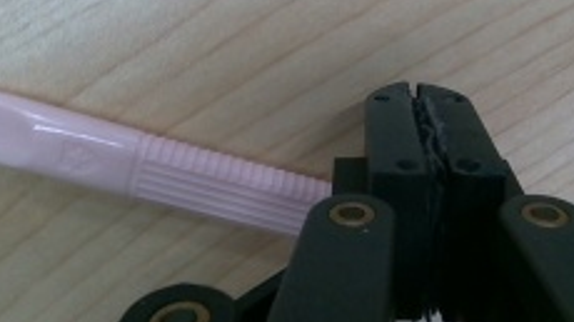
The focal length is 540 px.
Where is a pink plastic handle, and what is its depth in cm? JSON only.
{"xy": [78, 153], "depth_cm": 9.8}
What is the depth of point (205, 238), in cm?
10.6
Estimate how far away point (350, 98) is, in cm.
10.7
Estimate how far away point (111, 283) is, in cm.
10.3
